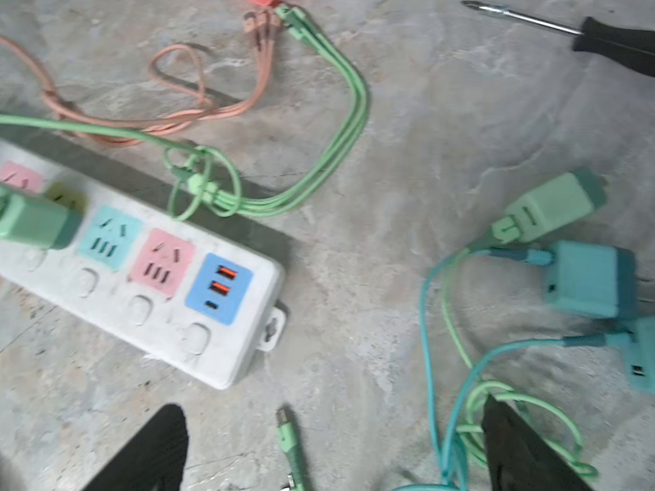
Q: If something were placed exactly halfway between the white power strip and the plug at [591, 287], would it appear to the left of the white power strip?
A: No.
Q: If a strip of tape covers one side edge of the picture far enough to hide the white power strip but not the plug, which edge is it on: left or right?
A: Left.
